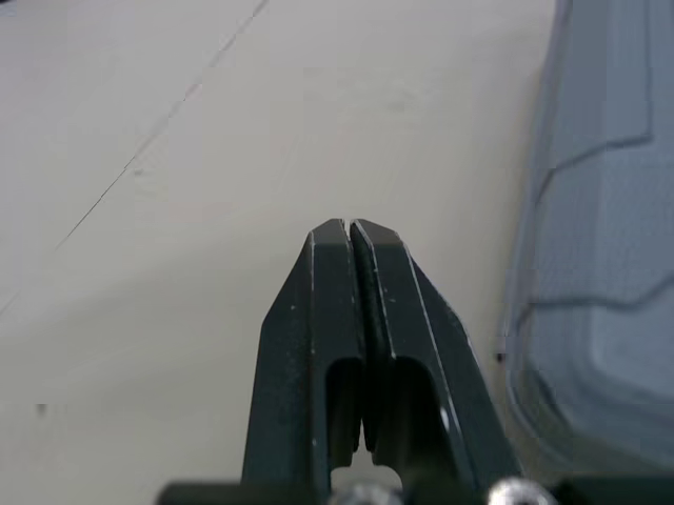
- Of pixel (221,74) and pixel (385,268), which one is farther from the camera?
= pixel (221,74)
- distance from camera to pixel (333,103)? In cm, please. Round it. Digits only.
= 18
- Guess how far pixel (42,402) is from the lens. In cm, please. Round it. Digits only.
= 13
- camera to pixel (387,123) distance pls
In cm, please. Round it. Digits only.
= 17
